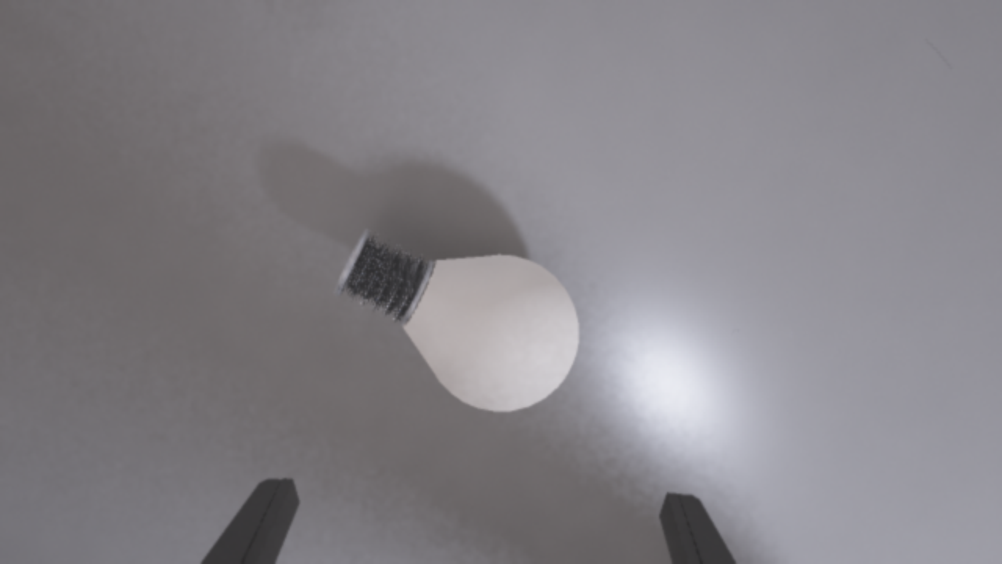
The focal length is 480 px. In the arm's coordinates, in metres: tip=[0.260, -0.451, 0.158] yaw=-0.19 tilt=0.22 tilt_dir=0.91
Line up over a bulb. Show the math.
Bulb: pixel (473, 320)
Going straight down, the gripper lands at: (469, 348)
Gap right in the picture ≈ 0.002 m
Gap up in the picture ≈ 0.007 m
Picture right, in the arm's axes = (cos(yaw), sin(yaw)) = (cos(-0.19), sin(-0.19)) = (0.982, -0.189)
Picture up, in the arm's axes = (-sin(yaw), cos(yaw)) = (0.189, 0.982)
Move = gap right × picture right + gap up × picture up = 0.002 × (0.982, -0.189) + 0.007 × (0.189, 0.982) = (0.003, 0.006) m
Target = tip + move = (0.260, -0.451) + (0.003, 0.006) = (0.263, -0.445) m
Length of the move = √(0.003² + 0.006²) = 0.007 m
Lined up before the move (within 0.02 m)? 0.007 < 0.02, so yes
